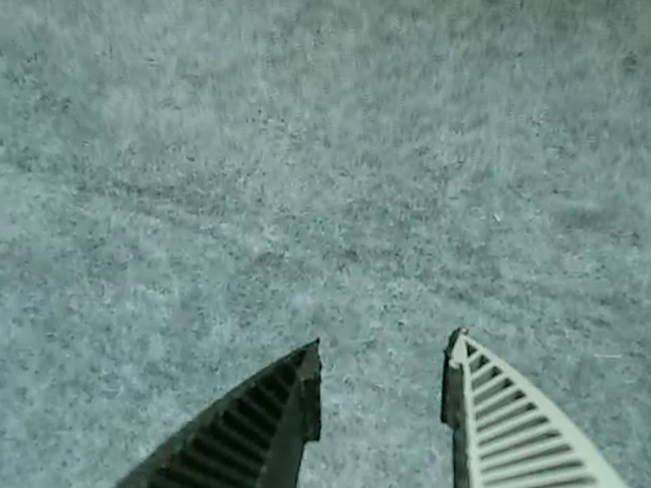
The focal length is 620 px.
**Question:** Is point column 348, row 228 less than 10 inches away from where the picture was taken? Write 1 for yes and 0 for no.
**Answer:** 1

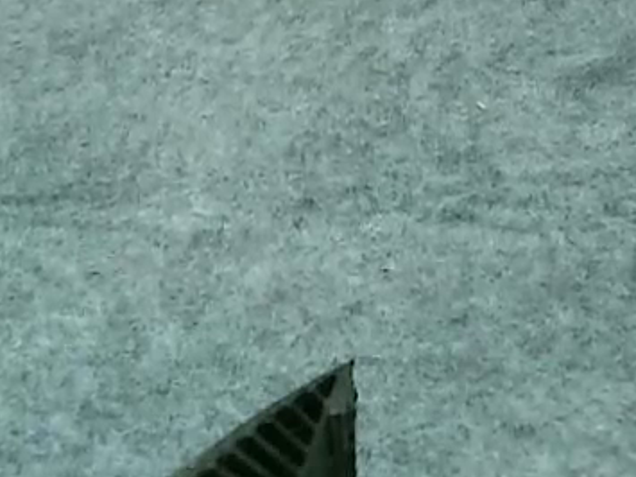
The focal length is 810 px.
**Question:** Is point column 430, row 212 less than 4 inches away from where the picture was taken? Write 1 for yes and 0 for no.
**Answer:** 0

